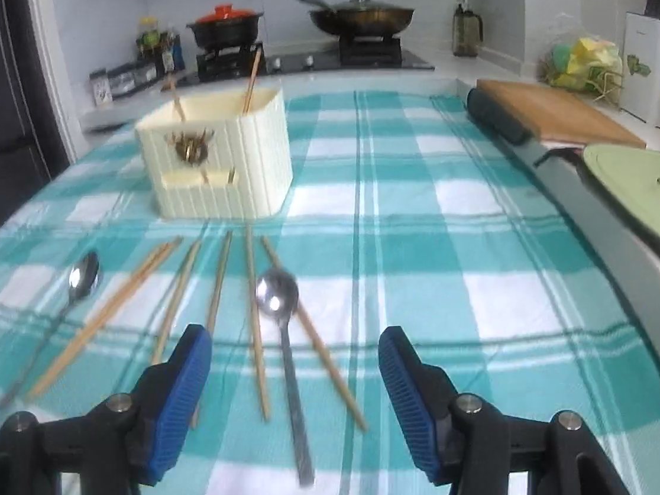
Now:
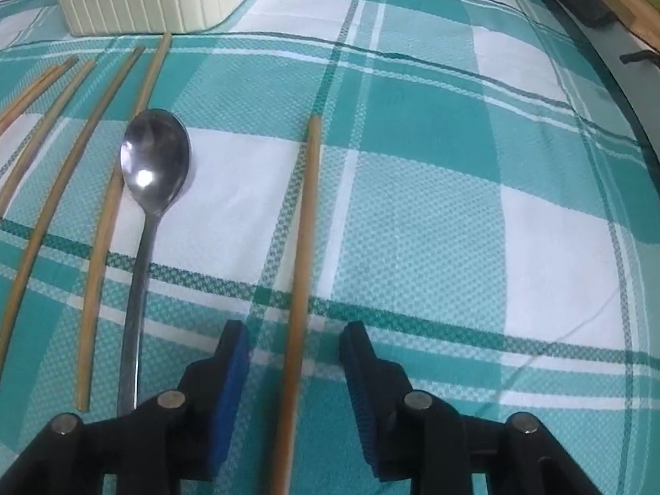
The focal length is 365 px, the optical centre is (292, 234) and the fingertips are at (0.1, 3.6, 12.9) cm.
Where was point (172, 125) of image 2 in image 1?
[287, 277]
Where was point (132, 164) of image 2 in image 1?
[266, 298]
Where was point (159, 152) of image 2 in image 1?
[282, 290]
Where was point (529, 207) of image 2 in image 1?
[481, 280]
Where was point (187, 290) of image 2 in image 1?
[314, 353]
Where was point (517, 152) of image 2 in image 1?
[471, 254]
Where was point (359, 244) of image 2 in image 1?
[394, 317]
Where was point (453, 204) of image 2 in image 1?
[438, 289]
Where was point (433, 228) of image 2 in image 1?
[430, 302]
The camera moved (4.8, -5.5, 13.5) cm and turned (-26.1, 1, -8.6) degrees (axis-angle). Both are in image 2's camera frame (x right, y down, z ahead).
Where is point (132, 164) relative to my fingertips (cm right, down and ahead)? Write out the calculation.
In image 1: (266, 298)
Lens distortion: too large to triangulate
Depth by eye ≈ 14.5 cm
Right of the camera ≈ -7.0 cm
Down from the camera ≈ -3.1 cm
From the fingertips = (right, down, depth) − fingertips = (-7.0, -3.1, 14.5) − (0.1, 3.6, 12.9) = (-7.1, -6.7, 1.6) cm
Is that point where the fingertips would close? no
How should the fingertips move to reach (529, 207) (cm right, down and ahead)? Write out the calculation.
In image 1: (481, 280)
Lens distortion: too large to triangulate
Depth by eye ≈ 15.3 cm
Right of the camera ≈ 11.7 cm
Down from the camera ≈ -1.4 cm
From the fingertips = (right, down, depth) − fingertips = (11.7, -1.4, 15.3) − (0.1, 3.6, 12.9) = (11.6, -5.0, 2.4) cm
Is that point where the fingertips would close? no
